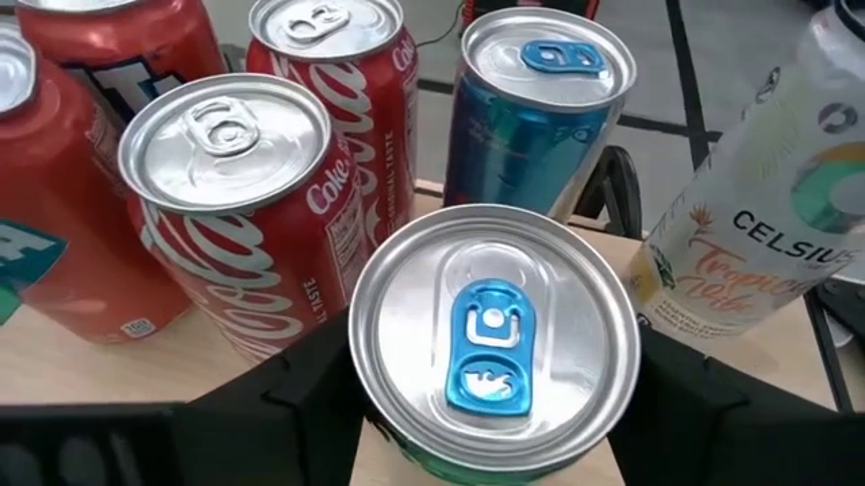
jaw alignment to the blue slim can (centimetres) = 1.7 to the right, then 4.8 up
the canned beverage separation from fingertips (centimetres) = 3.0
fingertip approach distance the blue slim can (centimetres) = 2.8
